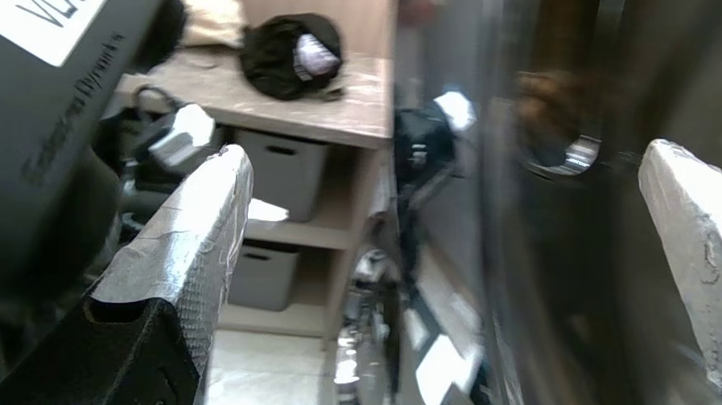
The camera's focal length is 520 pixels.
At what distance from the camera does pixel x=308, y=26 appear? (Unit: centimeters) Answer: 126.5 centimeters
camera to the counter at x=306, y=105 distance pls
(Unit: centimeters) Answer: 131.7 centimeters
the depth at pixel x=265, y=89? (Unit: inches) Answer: 51.0 inches
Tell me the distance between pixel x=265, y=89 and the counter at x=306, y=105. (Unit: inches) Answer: 4.2 inches
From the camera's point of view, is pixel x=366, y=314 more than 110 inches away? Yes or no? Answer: no
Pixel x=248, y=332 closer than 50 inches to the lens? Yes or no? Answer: no
